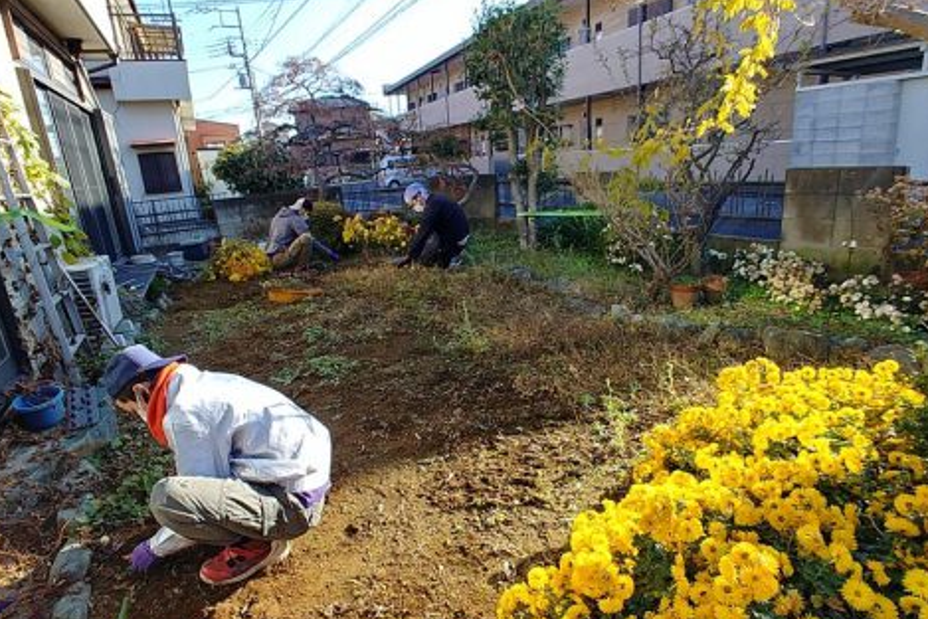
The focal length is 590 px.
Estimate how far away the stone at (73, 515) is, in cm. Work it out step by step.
Opposite edges: (58, 527), (95, 501)
True size ≈ 19.7 cm
Apparent size = √((95 - 58)² + (527 - 501)²) = 45 px
Distance = focal length × true size / apparent size = 590 × 19.7 / 45 = 258.3 cm
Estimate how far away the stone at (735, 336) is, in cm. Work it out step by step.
Opposite edges: (718, 335), (758, 339)
True size ≈ 28.4 cm
Apparent size = √((758 - 718)² + (339 - 335)²) = 40 px
Distance = focal length × true size / apparent size = 590 × 28.4 / 40 = 418.9 cm
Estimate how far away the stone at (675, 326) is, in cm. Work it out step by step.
Opposite edges: (655, 316), (700, 334)
True size ≈ 35.4 cm
Apparent size = √((700 - 655)² + (334 - 316)²) = 48 px
Distance = focal length × true size / apparent size = 590 × 35.4 / 48 = 435.1 cm
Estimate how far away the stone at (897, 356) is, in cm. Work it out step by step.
Opposite edges: (865, 354), (919, 370)
True size ≈ 32.7 cm
Apparent size = √((919 - 865)² + (370 - 354)²) = 56 px
Distance = focal length × true size / apparent size = 590 × 32.7 / 56 = 344.5 cm
